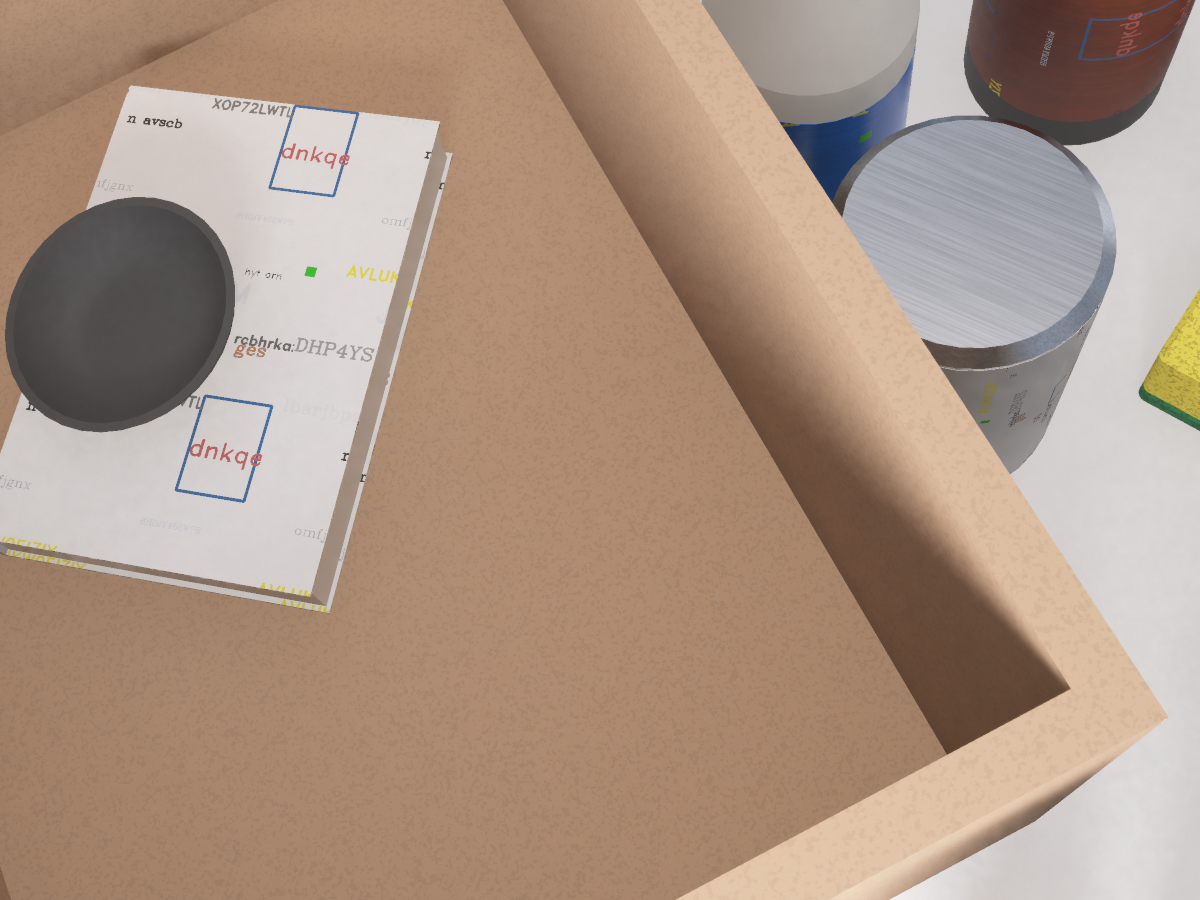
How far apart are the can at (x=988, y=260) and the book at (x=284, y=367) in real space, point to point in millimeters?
231 mm.
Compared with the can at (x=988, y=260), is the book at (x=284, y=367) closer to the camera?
No.
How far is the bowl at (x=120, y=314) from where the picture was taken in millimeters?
504 mm.
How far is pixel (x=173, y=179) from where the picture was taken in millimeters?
527 mm.
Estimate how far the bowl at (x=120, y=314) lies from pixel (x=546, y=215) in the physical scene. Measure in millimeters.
148 mm.
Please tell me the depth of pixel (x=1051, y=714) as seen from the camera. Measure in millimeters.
288 mm.
